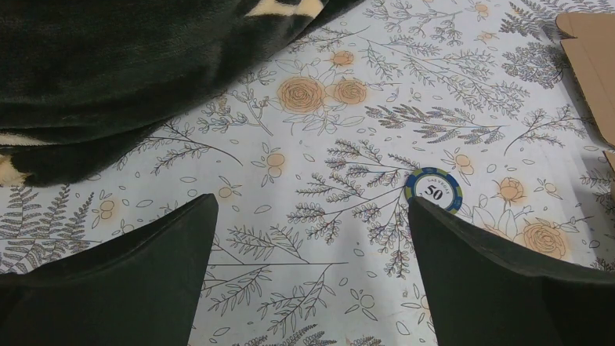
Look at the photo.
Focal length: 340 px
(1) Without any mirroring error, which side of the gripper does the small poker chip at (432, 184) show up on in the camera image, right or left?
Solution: right
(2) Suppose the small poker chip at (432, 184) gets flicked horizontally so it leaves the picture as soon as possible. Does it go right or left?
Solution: right
